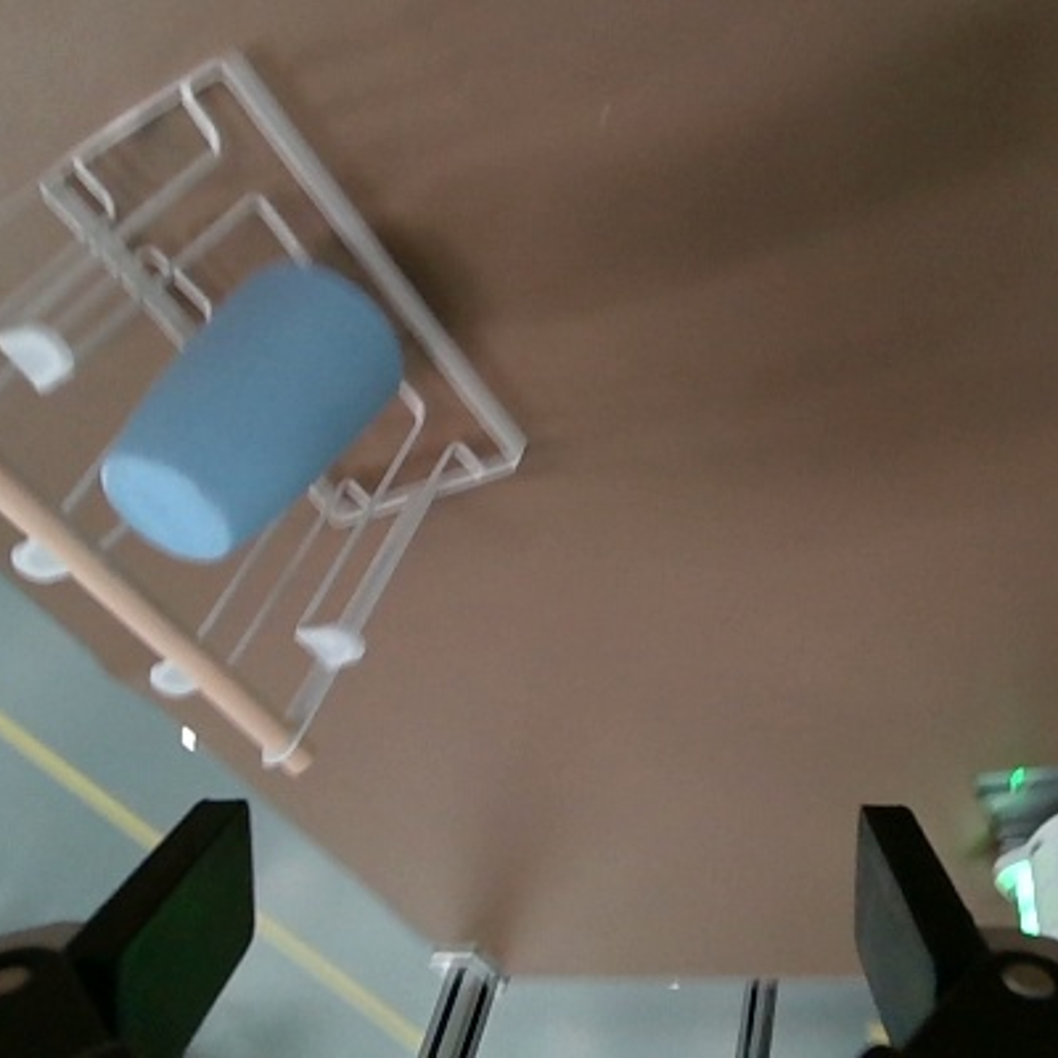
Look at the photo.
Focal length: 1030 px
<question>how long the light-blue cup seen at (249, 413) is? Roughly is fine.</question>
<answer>12 cm</answer>
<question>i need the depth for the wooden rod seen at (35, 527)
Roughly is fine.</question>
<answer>36 cm</answer>
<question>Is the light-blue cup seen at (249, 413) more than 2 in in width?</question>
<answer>yes</answer>
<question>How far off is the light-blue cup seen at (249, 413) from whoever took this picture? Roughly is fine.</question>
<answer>37 cm</answer>
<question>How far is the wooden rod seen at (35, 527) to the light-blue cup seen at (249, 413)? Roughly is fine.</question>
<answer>8 cm</answer>
